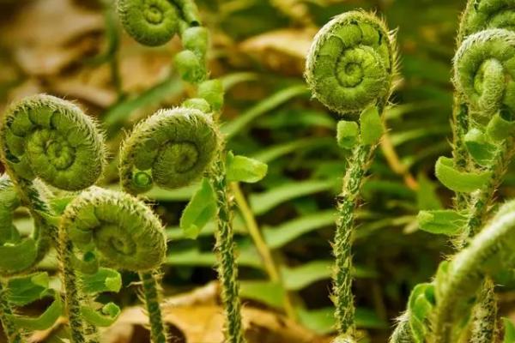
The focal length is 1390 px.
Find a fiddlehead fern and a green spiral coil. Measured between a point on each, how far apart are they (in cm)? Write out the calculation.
Fiddlehead fern: pixel (352, 91), depth ≈ 33.9 cm
Green spiral coil: pixel (115, 229), depth ≈ 31.8 cm
Offset in the image plane ≈ 6.4 cm
Depth offset = 33.9 − 31.8 = 2.1 cm
Distance = √(offset in the image plane² + depth offset²) = √(6.4² + 2.1²) = 6.7 cm
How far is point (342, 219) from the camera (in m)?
0.352
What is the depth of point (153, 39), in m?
0.380
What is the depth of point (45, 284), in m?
0.364
